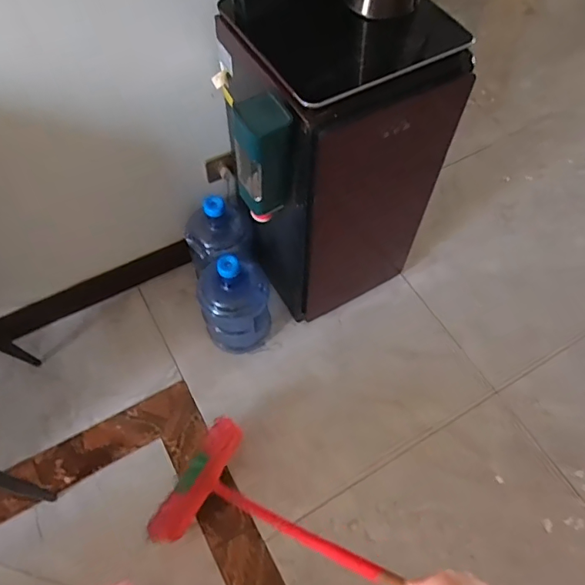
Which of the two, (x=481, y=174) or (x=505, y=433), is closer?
(x=505, y=433)

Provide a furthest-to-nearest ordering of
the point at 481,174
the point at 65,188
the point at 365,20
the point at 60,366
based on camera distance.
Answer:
the point at 481,174 > the point at 60,366 > the point at 65,188 > the point at 365,20

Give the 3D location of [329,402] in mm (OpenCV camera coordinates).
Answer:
(111, 327, 1453)

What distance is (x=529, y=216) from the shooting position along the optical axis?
72.00 inches

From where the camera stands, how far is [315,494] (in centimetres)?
132.2

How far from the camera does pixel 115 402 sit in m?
1.461

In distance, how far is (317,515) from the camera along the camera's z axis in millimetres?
1295

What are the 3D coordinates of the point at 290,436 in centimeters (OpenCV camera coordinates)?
(-0.6, 41.3, 140.5)

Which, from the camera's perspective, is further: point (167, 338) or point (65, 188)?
point (167, 338)

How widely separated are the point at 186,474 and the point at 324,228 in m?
0.740

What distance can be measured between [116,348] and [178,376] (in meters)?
0.223

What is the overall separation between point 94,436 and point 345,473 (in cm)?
71.6

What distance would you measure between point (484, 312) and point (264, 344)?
28.04 inches

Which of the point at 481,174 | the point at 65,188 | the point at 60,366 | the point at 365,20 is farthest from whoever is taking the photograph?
the point at 481,174

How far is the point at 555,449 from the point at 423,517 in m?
0.444

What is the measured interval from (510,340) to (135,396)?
45.85 inches

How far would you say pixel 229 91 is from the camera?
112.4 cm

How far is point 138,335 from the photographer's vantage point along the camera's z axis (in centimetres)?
154.4

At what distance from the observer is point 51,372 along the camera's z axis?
1.480 m

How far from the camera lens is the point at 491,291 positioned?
62.79 inches

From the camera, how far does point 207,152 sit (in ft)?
4.521

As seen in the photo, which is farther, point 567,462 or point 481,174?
point 481,174

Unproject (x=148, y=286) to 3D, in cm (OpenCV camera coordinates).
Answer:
(-47.3, -1.9, 160.9)
